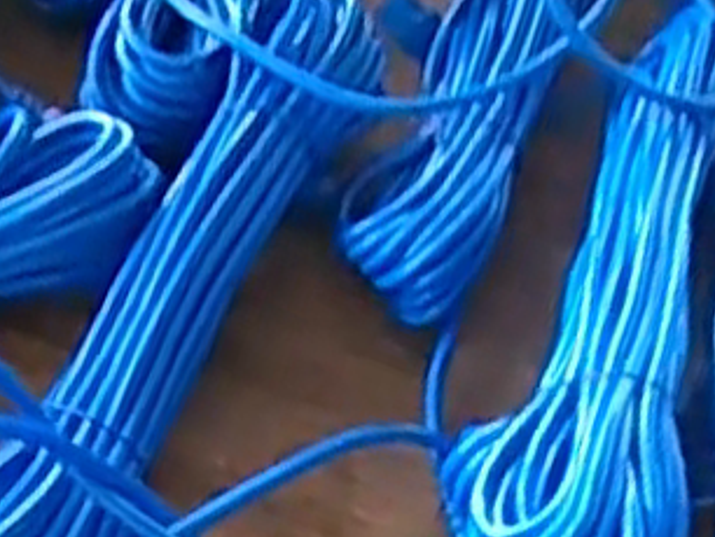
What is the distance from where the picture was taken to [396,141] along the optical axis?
71.6cm

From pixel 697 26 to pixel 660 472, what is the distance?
28.2 cm

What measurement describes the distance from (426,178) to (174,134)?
118 millimetres

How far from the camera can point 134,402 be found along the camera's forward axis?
0.606m

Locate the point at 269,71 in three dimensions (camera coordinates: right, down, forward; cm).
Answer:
(-3.9, -8.8, 68.9)

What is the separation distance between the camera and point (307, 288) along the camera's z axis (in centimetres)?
69.2

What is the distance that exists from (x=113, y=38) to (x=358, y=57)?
0.115 meters

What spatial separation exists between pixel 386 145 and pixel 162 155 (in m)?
0.105

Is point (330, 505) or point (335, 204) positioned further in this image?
point (335, 204)

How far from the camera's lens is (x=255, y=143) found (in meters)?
0.673

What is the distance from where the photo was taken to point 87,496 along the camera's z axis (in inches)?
22.28

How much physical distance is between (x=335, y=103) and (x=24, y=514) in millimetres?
245

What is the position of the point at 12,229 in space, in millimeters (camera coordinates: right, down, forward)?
(-147, -16, 647)

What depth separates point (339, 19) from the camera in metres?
0.717

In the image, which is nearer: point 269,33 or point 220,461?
point 220,461

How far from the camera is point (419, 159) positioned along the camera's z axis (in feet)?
2.307

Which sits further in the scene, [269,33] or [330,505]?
[269,33]

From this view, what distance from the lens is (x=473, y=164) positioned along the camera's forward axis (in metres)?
0.691

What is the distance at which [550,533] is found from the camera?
20.28 inches

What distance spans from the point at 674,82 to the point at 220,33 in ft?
0.698

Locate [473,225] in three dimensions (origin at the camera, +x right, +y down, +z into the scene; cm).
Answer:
(5.1, -1.9, 67.3)
